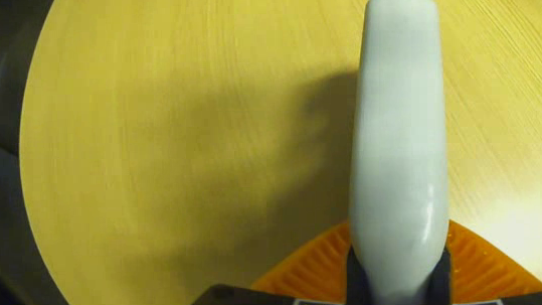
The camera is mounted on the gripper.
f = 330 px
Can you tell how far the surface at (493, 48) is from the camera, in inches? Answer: Close to 7 inches.
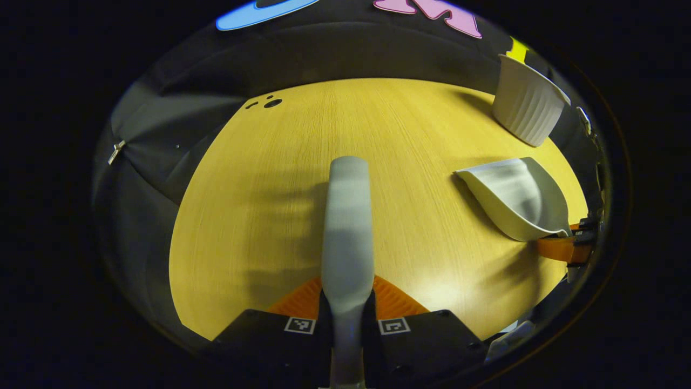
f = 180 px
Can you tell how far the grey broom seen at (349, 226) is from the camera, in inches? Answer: Close to 5 inches.
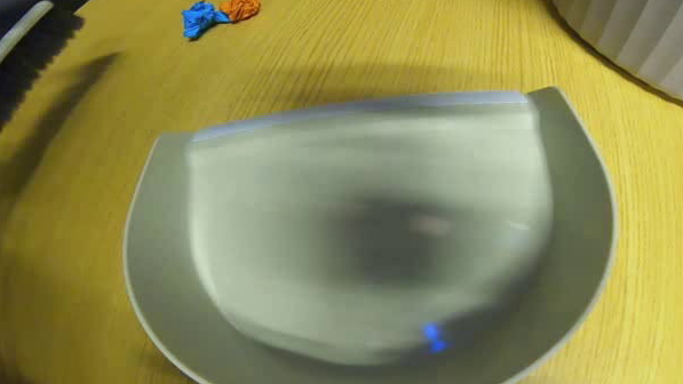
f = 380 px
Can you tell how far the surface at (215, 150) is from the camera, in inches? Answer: Close to 7 inches.
